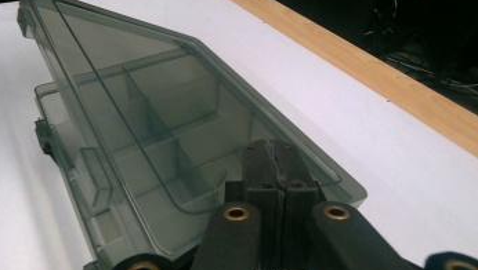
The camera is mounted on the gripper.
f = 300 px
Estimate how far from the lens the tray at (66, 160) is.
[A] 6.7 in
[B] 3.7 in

[A]

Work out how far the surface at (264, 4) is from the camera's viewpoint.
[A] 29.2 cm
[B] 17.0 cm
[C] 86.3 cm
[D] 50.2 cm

[D]

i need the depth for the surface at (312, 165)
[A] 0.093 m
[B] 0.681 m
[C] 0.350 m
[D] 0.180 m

[D]

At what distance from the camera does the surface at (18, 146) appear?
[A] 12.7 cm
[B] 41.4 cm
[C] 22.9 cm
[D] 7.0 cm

[C]

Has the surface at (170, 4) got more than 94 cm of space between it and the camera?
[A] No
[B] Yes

[A]

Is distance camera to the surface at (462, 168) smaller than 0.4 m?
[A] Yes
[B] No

[A]

